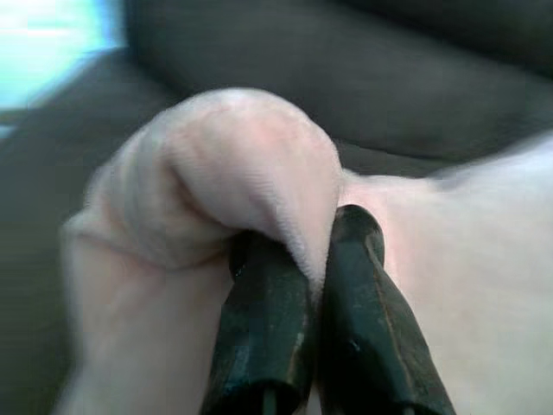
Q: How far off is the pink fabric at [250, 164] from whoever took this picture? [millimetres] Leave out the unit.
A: 63
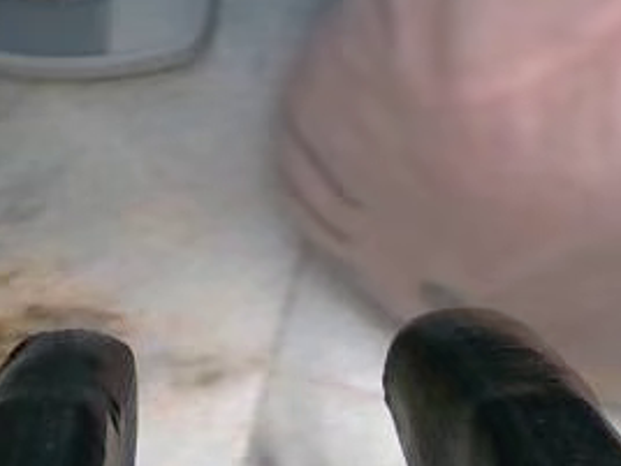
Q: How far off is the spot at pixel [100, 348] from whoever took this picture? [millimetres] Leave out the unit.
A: 89
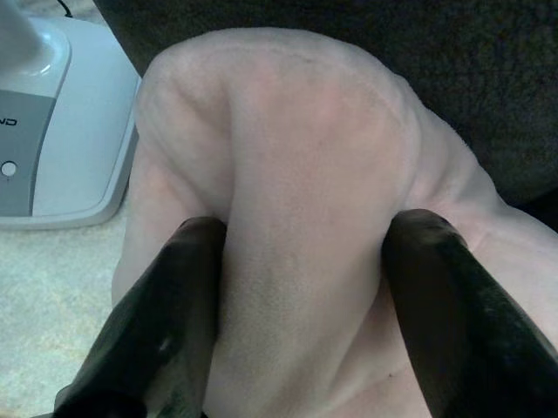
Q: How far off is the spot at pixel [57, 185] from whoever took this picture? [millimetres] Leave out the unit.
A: 334
